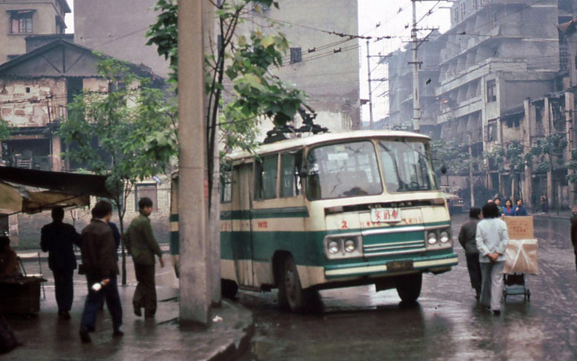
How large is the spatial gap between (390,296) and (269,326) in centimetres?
385

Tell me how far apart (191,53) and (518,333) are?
5533mm

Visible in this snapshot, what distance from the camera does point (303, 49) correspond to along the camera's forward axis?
56.7m

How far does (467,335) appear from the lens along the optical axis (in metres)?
9.74

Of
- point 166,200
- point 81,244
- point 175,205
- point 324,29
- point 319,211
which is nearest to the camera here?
point 81,244

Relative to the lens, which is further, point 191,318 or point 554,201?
point 554,201

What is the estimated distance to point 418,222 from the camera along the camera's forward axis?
12.0m

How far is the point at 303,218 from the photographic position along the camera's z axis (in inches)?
472

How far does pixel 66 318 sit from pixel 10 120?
3915 cm

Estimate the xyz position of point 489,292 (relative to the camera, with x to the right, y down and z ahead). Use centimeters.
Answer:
(306, 171, 1196)

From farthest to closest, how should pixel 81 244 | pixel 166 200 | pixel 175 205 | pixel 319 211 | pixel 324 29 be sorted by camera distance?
pixel 324 29, pixel 166 200, pixel 175 205, pixel 319 211, pixel 81 244

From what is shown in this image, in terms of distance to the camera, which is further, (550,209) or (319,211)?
(550,209)

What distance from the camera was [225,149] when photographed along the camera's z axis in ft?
53.3

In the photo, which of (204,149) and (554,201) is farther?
(554,201)

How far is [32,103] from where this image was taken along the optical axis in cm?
4831

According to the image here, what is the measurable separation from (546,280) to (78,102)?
11061 millimetres

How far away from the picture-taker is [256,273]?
13.7 metres

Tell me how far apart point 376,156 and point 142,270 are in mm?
3965

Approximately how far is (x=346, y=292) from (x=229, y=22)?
5847 millimetres

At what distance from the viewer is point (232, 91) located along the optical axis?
14.4m

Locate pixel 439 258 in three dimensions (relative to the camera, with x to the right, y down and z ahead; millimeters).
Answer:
(2344, 1207, 12117)

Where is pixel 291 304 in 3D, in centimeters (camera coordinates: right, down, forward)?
(4, 201, 1269)

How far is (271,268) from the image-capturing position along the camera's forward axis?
13094 millimetres
